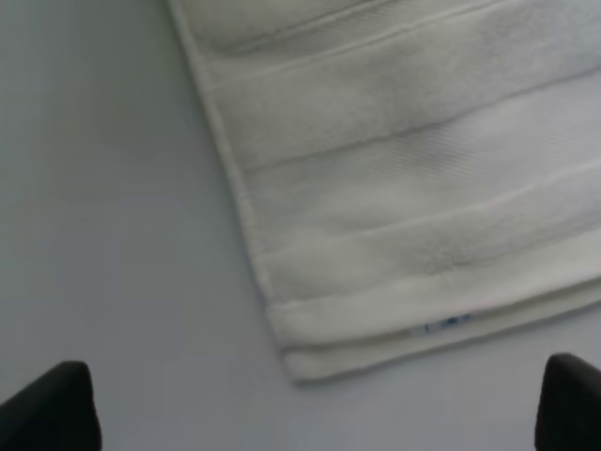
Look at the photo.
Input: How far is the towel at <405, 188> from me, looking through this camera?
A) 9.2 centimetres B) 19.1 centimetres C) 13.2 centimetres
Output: B
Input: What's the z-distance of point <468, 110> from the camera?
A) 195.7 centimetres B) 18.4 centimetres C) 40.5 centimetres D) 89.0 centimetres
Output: B
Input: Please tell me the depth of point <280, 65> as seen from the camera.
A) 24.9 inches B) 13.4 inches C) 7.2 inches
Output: C
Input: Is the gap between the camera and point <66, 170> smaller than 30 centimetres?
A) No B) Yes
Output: B
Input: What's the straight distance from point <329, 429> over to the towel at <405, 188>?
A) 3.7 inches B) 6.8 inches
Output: A
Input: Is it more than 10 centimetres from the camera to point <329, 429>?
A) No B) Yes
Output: B
